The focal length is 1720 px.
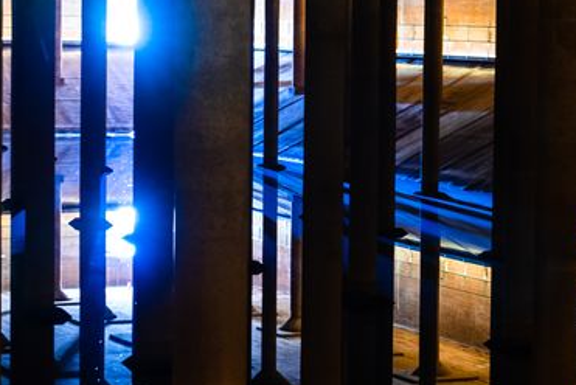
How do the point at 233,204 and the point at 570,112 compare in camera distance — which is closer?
the point at 233,204

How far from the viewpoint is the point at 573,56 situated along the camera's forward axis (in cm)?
1389

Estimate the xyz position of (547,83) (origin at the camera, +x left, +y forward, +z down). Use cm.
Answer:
(-214, 1412, -90)

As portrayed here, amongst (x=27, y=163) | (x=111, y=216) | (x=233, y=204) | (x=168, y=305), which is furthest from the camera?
(x=111, y=216)

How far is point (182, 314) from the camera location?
956 cm

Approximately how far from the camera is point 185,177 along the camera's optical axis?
936cm

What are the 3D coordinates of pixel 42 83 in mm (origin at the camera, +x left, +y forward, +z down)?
(3303, 23333, -1476)

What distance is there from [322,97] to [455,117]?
21021 mm

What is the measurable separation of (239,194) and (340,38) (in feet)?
24.7

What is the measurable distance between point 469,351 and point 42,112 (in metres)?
6.78

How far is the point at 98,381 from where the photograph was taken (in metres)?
19.7

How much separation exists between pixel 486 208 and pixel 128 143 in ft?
59.7

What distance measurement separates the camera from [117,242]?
1457 inches

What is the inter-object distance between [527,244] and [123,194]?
20.5 metres

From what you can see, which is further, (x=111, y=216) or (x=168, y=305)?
(x=111, y=216)

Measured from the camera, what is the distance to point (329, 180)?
54.9ft

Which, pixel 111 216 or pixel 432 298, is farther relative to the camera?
pixel 111 216

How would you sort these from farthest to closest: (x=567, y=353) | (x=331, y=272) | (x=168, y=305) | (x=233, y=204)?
1. (x=168, y=305)
2. (x=331, y=272)
3. (x=567, y=353)
4. (x=233, y=204)

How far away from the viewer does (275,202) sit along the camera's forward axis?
3324 cm

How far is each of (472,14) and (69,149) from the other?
10941 millimetres

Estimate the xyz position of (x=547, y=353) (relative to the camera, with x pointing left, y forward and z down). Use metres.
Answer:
(-2.12, 13.98, 1.31)

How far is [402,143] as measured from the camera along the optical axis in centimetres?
3844

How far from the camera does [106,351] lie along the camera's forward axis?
21632 mm
